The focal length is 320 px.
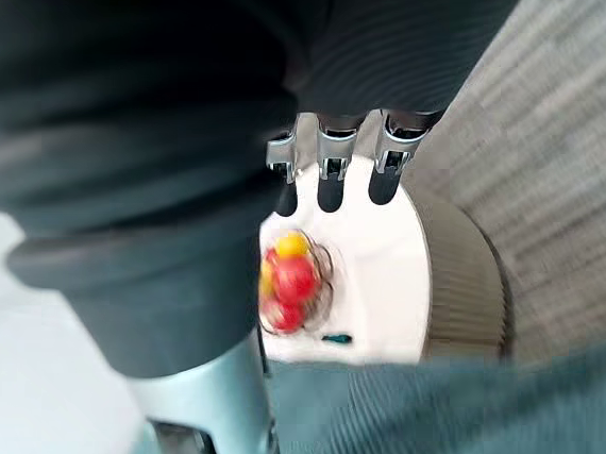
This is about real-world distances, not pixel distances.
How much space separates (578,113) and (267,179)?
76.4 cm

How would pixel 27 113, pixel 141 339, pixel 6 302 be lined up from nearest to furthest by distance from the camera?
1. pixel 27 113
2. pixel 141 339
3. pixel 6 302

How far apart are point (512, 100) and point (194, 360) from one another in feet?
2.795

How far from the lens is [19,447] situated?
23.46 inches

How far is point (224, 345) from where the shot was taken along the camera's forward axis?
6.6 centimetres

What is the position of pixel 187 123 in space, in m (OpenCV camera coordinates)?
(-0.016, -0.015, 0.046)

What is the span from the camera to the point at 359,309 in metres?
0.552

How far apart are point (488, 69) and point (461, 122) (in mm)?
131

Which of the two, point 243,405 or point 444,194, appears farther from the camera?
point 444,194

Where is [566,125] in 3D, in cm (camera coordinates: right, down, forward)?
(49.8, -19.1, 60.0)

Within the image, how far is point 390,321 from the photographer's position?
0.498 m

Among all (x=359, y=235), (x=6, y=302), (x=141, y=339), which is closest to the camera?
(x=141, y=339)

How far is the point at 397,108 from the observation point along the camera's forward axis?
0.275ft

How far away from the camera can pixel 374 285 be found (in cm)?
53.1

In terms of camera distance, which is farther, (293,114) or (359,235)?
(359,235)

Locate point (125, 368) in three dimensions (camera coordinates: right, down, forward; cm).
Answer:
(-3.6, 2.8, 6.4)

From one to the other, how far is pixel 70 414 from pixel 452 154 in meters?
1.043

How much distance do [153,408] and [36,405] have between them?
2.761 feet

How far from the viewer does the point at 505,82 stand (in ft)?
2.370

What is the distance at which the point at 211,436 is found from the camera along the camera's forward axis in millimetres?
70

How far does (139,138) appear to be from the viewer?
4.4 centimetres

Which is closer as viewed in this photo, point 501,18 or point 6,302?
point 501,18

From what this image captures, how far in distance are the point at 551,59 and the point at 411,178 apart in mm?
377
